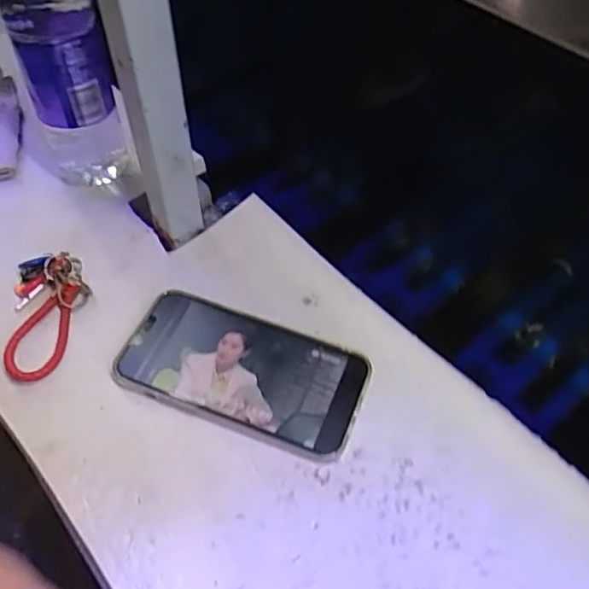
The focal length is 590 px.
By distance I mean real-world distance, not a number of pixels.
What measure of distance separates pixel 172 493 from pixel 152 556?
0.035 meters

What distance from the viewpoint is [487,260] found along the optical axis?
570 mm

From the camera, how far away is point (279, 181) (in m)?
0.632

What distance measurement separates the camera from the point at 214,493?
350 millimetres

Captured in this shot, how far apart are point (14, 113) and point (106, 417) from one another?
0.334m

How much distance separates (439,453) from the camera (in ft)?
1.213

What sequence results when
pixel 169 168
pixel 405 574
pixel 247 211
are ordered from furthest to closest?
pixel 247 211 > pixel 169 168 > pixel 405 574

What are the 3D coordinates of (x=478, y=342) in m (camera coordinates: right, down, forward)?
(0.158, 0.042, 0.505)

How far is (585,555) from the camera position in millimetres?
333

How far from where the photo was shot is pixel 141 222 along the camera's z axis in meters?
0.487

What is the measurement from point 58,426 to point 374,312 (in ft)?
0.754

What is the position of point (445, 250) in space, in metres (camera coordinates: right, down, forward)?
(0.146, -0.043, 0.569)

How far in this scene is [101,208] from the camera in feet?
1.623

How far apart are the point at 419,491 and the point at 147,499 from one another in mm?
163

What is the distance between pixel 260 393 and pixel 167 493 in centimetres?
8.3

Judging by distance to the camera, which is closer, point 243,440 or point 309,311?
point 243,440

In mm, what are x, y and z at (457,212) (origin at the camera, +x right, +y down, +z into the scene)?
(160, -81, 574)

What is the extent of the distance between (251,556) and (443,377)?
17.0 cm

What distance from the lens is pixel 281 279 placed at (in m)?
0.446

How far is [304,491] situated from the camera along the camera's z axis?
35.3 centimetres

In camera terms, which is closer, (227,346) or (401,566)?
(401,566)

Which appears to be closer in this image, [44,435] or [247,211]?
[44,435]

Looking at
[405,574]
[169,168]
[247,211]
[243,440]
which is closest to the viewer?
[405,574]
